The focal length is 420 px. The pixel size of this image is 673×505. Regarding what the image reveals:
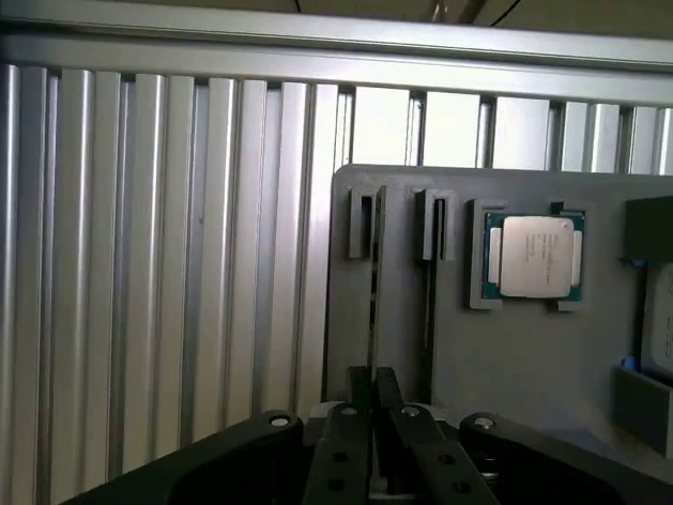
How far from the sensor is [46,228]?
0.757 ft

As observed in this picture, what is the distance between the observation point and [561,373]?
0.231 meters

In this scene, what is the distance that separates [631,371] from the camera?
22.2 centimetres

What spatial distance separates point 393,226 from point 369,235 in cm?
1.6

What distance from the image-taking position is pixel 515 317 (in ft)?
0.752

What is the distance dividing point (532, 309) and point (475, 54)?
14.6 centimetres

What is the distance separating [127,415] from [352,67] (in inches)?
9.06

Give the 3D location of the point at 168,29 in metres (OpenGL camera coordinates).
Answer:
(-0.091, 0.121, -0.227)

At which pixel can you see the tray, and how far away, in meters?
(506, 372), 0.230 meters

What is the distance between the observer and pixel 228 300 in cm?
23.6

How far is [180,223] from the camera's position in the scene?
233mm

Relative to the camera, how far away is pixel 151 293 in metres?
0.232

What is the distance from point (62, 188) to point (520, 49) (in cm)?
26.6

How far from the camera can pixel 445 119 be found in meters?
0.235

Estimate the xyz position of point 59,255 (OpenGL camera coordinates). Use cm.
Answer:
(-15.4, -0.2, -23.1)
